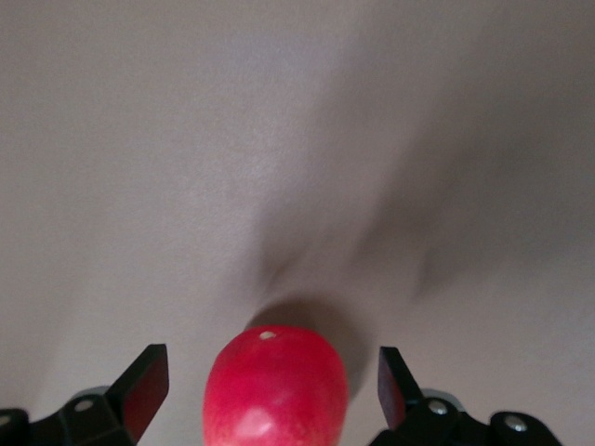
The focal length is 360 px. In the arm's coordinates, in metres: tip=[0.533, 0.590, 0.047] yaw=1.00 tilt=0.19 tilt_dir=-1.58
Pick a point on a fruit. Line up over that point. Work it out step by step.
Fruit: at (276, 386)
Spot straight below the gripper: (279, 346)
Error right in the picture ≈ 0.001 m
Error up in the picture ≈ -0.011 m
Picture right, in the arm's axes = (cos(yaw), sin(yaw)) = (cos(1.00), sin(1.00)) = (0.540, 0.841)
Picture up, in the arm's axes = (-sin(yaw), cos(yaw)) = (-0.841, 0.540)
Move = error right · picture right + error up · picture up = 0.001 · (0.540, 0.841) + (-0.011) · (-0.841, 0.540) = (0.010, -0.005) m
Target = tip + move = (0.533, 0.590) + (0.010, -0.005) = (0.543, 0.585) m
Length of the move = √(0.010² + (-0.005)²) = 0.011 m
Already lined up (within 0.02 m)? 0.011 < 0.02, so yes
